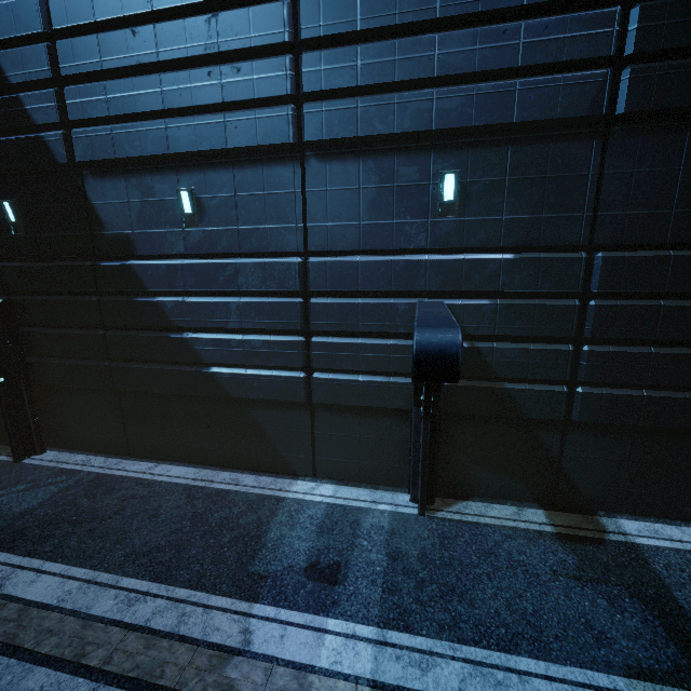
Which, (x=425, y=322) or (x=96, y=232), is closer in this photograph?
(x=425, y=322)

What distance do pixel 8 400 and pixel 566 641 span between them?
573 inches

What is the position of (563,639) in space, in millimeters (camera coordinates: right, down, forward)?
(3399, 4597, 5398)

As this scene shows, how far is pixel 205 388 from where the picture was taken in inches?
369

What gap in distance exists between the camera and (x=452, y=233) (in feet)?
24.4

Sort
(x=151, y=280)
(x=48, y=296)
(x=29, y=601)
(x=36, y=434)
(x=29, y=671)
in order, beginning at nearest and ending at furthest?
(x=29, y=671) → (x=29, y=601) → (x=151, y=280) → (x=48, y=296) → (x=36, y=434)

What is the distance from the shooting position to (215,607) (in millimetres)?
5984

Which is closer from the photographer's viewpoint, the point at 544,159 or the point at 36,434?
the point at 544,159

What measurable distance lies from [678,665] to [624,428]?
4.04 metres

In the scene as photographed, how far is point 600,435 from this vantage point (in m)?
7.74

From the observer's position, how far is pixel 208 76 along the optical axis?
7.55 metres

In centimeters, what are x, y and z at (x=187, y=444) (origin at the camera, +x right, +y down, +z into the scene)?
(-467, 292, 1020)

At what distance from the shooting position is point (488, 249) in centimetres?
756

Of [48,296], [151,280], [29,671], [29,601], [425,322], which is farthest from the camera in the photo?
[48,296]

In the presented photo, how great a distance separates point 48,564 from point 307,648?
220 inches

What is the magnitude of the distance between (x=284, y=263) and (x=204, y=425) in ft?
17.3

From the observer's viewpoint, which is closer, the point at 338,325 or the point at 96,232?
the point at 338,325

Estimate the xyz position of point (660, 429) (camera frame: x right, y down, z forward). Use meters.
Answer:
(6.69, 1.78, 7.34)

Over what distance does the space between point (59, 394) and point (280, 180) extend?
956cm

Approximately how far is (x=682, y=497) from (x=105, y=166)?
51.7 ft

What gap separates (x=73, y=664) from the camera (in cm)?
516

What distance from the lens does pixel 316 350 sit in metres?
8.45

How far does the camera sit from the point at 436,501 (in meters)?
8.58
